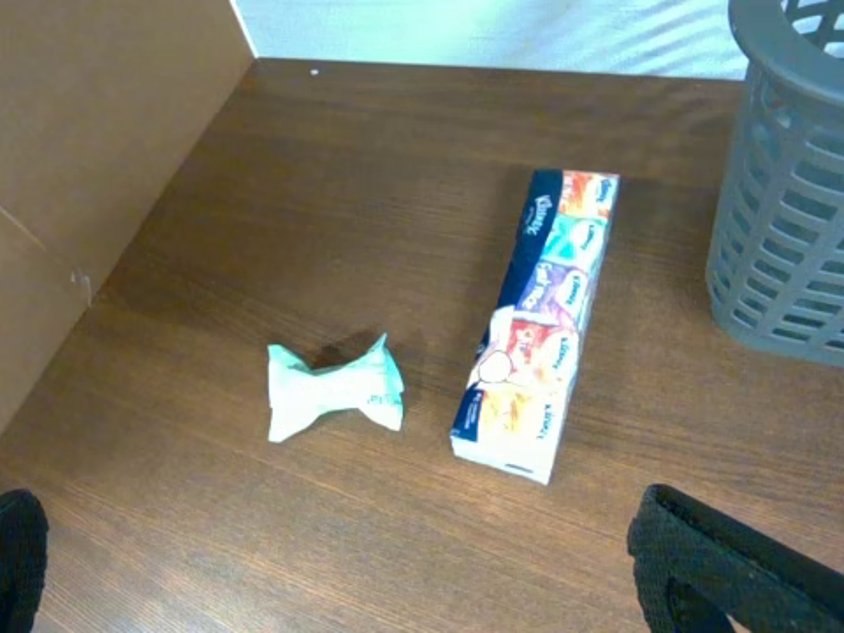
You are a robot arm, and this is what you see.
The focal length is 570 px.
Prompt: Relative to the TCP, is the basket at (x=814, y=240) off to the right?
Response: Yes

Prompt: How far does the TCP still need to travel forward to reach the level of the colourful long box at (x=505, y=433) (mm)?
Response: 257 mm along the approach axis.

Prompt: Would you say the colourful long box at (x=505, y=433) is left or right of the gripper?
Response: Easy: right.

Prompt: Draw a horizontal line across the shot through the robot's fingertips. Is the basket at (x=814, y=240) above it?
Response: Yes.

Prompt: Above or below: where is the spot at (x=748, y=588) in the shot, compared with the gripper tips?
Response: In the shot, the spot at (x=748, y=588) is below the gripper tips.

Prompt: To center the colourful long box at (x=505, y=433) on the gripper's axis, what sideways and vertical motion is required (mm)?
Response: It's 105 mm right and 179 mm down.

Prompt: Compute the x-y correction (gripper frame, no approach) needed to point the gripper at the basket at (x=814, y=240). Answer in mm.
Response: It's 243 mm right and 22 mm down.

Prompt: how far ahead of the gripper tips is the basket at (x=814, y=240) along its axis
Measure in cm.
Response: Around 21.7 cm to go.

